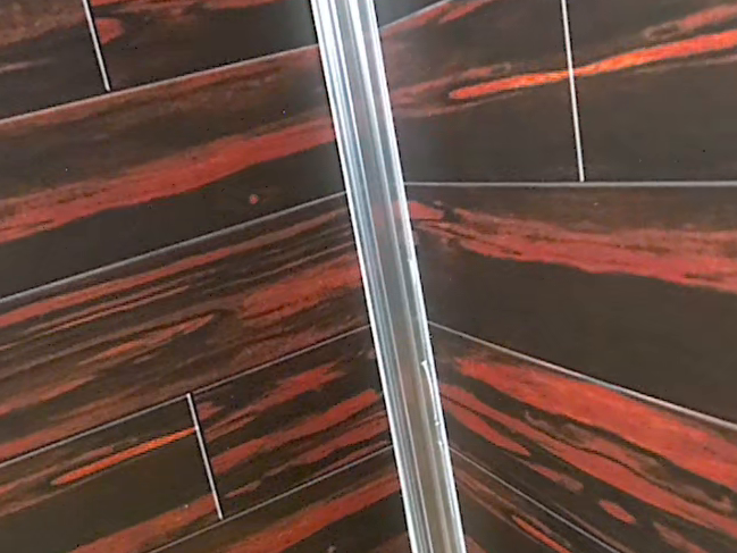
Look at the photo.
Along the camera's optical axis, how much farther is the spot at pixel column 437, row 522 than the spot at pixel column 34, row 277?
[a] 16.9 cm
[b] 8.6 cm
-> a
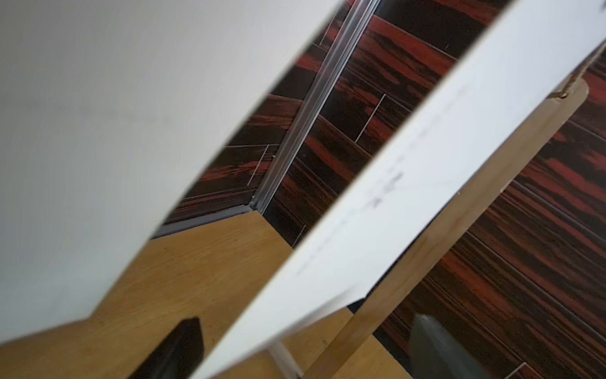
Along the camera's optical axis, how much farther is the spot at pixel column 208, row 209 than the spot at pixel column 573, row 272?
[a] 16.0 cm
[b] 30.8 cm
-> a
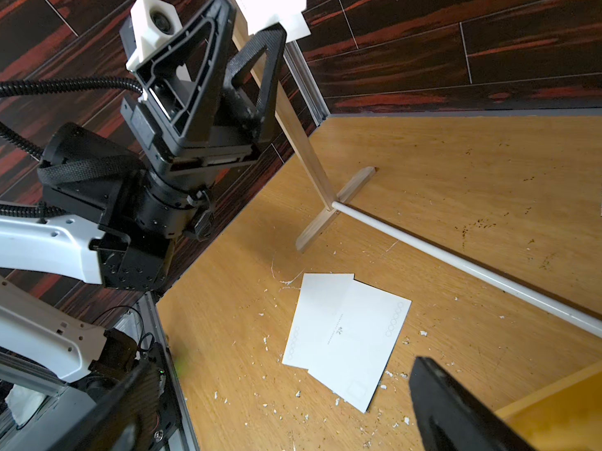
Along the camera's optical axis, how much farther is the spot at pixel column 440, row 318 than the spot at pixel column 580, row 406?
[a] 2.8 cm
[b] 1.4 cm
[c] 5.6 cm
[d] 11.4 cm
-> d
